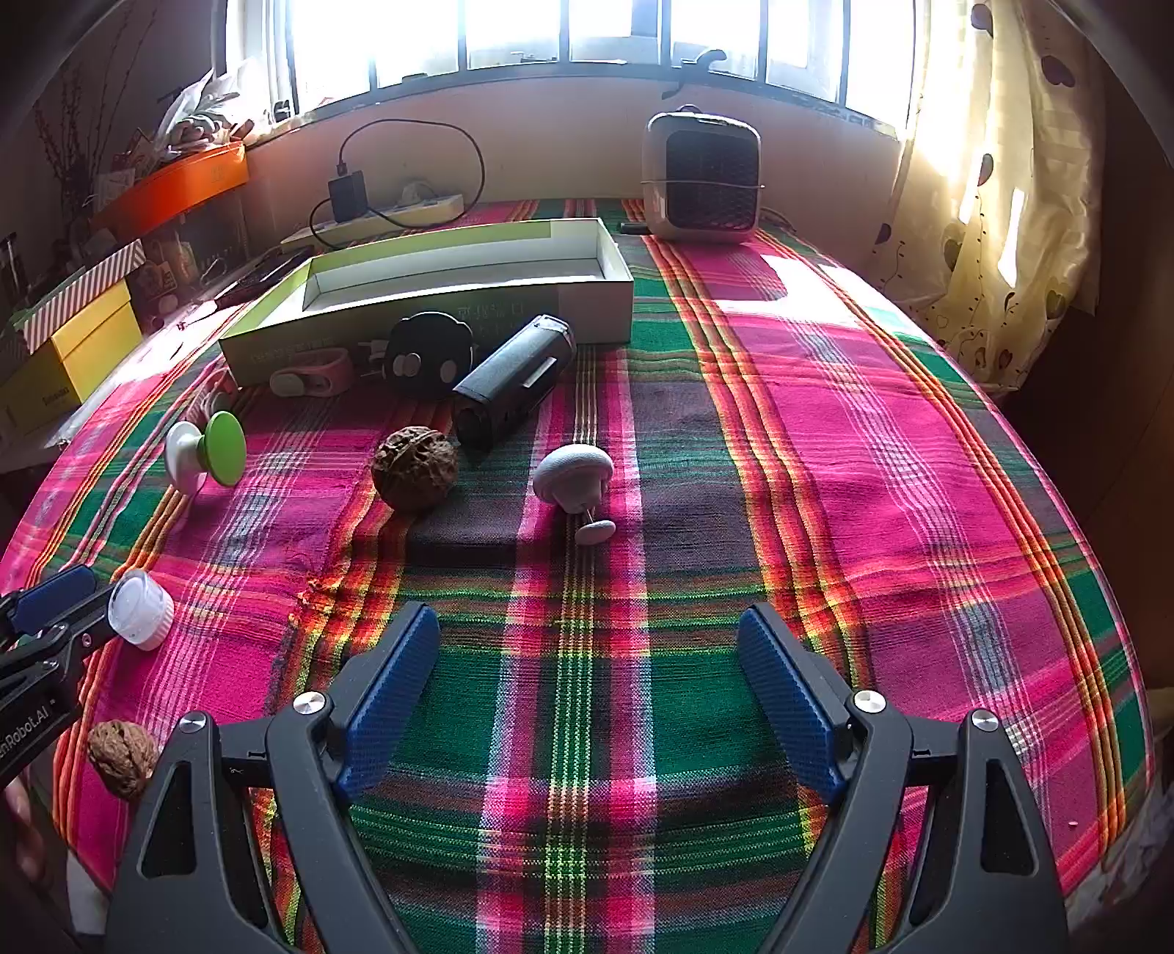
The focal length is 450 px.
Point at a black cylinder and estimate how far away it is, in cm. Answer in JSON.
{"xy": [514, 379], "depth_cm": 16.5}
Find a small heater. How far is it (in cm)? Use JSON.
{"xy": [701, 177], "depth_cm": 32.3}
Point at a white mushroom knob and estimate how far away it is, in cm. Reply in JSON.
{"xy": [577, 478], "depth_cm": 13.5}
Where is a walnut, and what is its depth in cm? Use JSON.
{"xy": [415, 467], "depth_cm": 13.8}
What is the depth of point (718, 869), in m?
0.073
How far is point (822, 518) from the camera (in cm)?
14.4
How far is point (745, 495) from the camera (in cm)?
15.2
